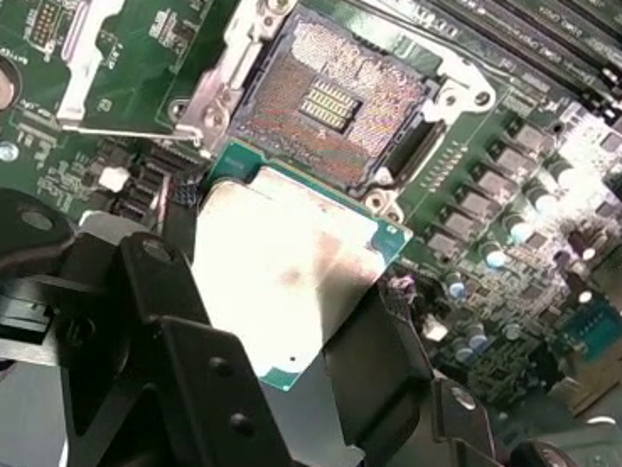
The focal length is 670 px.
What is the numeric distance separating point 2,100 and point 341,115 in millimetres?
122

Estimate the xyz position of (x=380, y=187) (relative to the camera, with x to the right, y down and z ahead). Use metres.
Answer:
(0.026, -0.017, 0.265)

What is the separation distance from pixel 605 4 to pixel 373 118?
3.23 inches

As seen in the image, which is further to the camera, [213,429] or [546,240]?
[546,240]

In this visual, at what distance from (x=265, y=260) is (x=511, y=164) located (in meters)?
0.142

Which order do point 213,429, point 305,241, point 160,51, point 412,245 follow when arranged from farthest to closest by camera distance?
point 412,245, point 160,51, point 305,241, point 213,429

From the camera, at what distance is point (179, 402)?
0.080 meters

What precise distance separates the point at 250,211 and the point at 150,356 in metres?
0.062

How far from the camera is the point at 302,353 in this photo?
6.34 inches

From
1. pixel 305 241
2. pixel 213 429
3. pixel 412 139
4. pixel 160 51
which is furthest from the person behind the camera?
pixel 412 139

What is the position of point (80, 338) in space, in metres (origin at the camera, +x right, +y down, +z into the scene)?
(-0.039, 0.018, 0.109)

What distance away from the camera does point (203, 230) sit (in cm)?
14.5

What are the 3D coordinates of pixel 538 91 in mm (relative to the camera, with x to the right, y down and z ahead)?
(80, -50, 254)

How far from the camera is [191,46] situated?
0.773ft

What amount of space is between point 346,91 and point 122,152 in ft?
0.271

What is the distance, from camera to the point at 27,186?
0.257m

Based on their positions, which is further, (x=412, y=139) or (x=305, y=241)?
(x=412, y=139)

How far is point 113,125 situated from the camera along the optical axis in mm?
247

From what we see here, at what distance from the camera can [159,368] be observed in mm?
87

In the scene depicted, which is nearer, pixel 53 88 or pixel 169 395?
pixel 169 395

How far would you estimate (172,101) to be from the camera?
0.800ft

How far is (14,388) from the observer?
18.4cm
